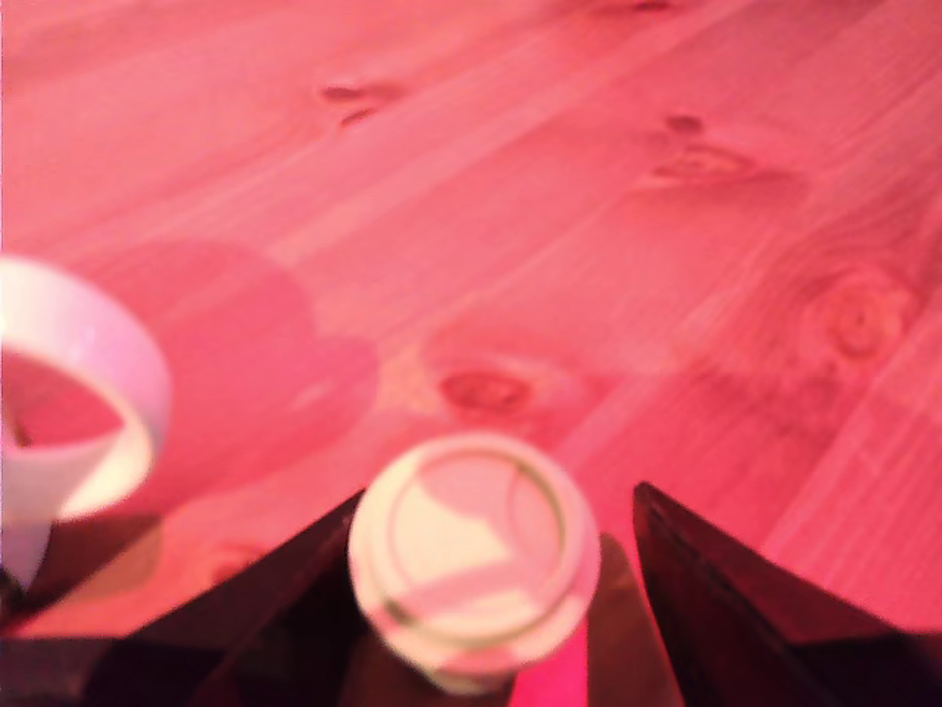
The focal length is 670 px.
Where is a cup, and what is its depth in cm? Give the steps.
Position in the image: (476, 556)
Edge pixels: (370, 625), (577, 487)
Apparent size = √((577 − 370)² + (625 − 487)²) = 249 px
Actual size ≈ 3.5 cm
Distance from the camera = focal length × actual size ÷ apparent size = 670 × 3.5 ÷ 249 = 9.4 cm
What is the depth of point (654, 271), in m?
0.196
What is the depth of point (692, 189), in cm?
22.4
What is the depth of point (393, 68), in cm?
26.8
